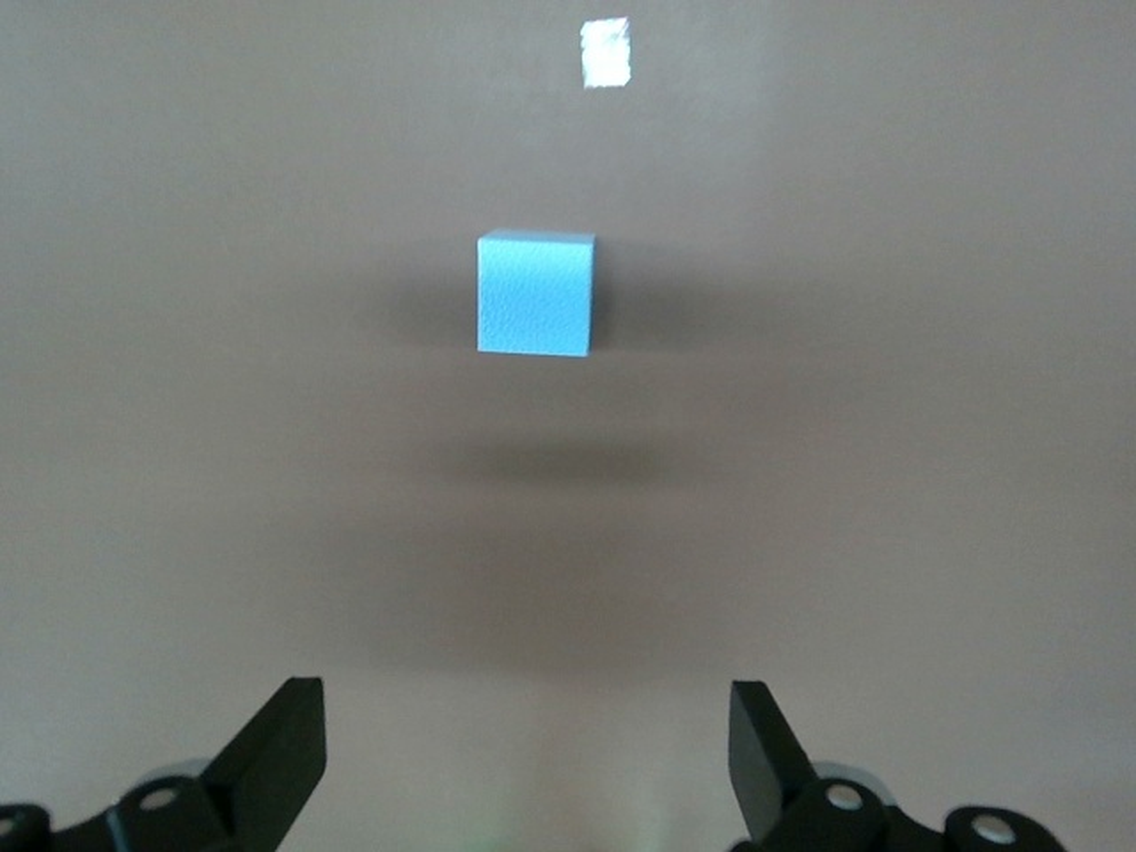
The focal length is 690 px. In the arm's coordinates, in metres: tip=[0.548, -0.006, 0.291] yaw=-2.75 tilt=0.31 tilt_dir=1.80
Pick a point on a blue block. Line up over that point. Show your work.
Blue block: at (535, 274)
Where the gripper would land: (579, 353)
Gap right in the picture ≈ -0.021 m
Gap up in the picture ≈ 0.059 m
Picture right, in the arm's axes = (cos(yaw), sin(yaw)) = (cos(-2.75), sin(-2.75)) = (-0.924, -0.382)
Picture up, in the arm's axes = (-sin(yaw), cos(yaw)) = (0.382, -0.924)
Move = gap right * picture right + gap up * picture up = -0.021 * (-0.924, -0.382) + 0.059 * (0.382, -0.924) = (0.042, -0.046) m
Goal = tip + move = (0.548, -0.006) + (0.042, -0.046) = (0.590, -0.052) m
Distance to move = sqrt(0.042^2 + (-0.046)^2) = 0.062 m
Lined up to begin with (within 0.02 m)? 0.062 >= 0.02, so no
